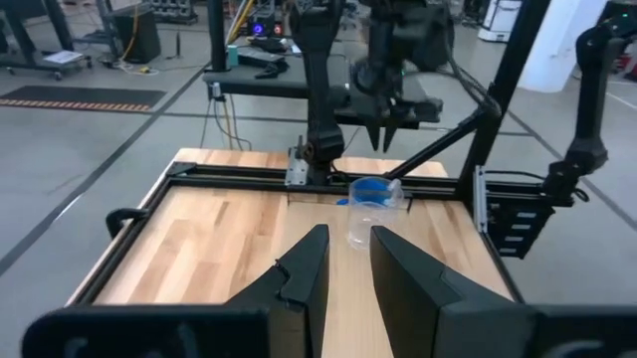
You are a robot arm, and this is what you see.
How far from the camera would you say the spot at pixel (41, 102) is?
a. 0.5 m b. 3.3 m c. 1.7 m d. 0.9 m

b

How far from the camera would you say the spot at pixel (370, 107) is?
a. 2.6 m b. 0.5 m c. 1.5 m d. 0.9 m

b

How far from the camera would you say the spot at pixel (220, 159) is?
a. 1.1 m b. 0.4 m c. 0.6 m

a

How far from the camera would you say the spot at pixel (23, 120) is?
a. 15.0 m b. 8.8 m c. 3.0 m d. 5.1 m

c

